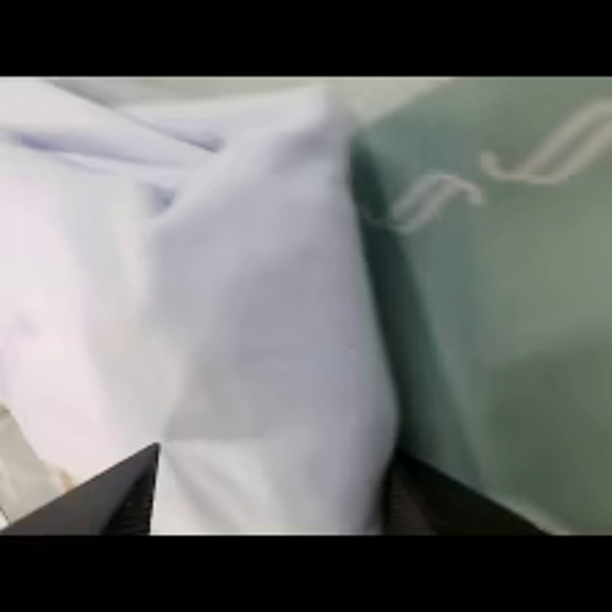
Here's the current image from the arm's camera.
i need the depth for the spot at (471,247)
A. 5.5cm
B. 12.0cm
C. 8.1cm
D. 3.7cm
B
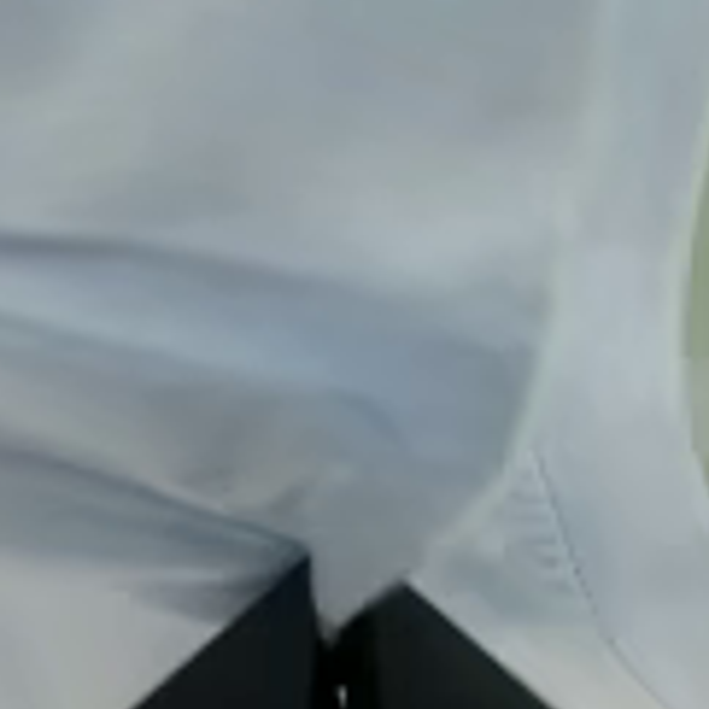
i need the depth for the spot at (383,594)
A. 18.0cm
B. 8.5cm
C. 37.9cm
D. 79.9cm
A
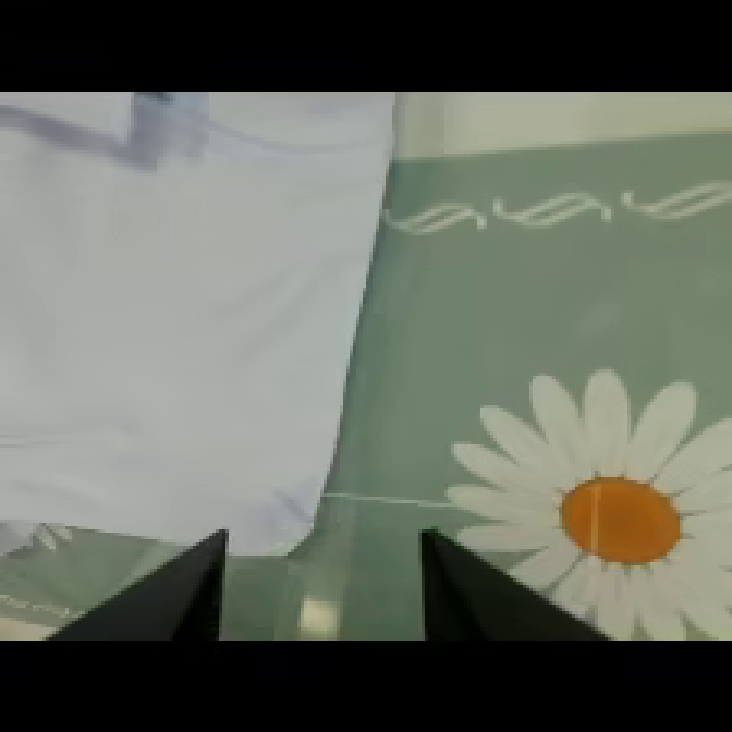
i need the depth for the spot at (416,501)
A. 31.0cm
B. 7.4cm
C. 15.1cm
A
